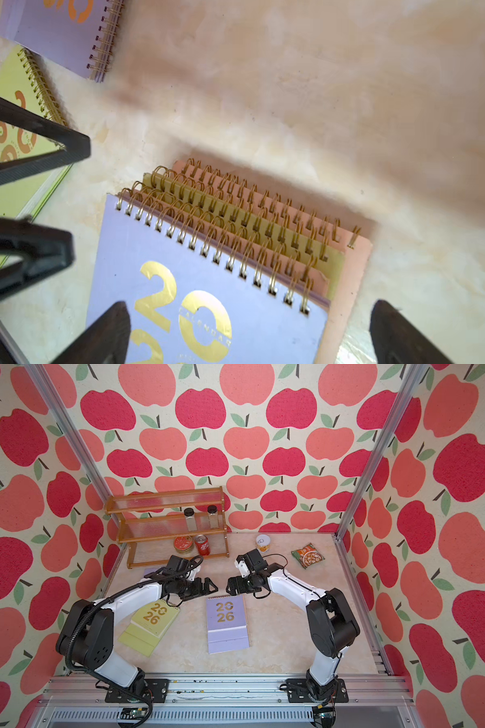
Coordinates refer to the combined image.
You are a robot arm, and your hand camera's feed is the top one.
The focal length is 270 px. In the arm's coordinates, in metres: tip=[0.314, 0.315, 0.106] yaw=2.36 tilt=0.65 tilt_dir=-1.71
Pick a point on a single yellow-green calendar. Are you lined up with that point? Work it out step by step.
Single yellow-green calendar: at (8, 88)
Where the gripper would land if lowered vertically: (289, 273)
Offset right in the picture ≈ -0.340 m
Offset up in the picture ≈ 0.141 m
Picture right, in the arm's axes = (cos(yaw), sin(yaw)) = (cos(2.36), sin(2.36)) = (-0.710, 0.704)
Picture up, in the arm's axes = (-sin(yaw), cos(yaw)) = (-0.704, -0.710)
Move = offset right × picture right + offset up × picture up = -0.340 × (-0.710, 0.704) + 0.141 × (-0.704, -0.710) = (0.142, -0.339) m
Target = tip + move = (0.314, 0.315) + (0.142, -0.339) = (0.456, -0.024) m
Distance to move = √(0.142² + (-0.339)²) = 0.368 m
Lined up (within 0.02 m)? 0.368 ≥ 0.02, so no
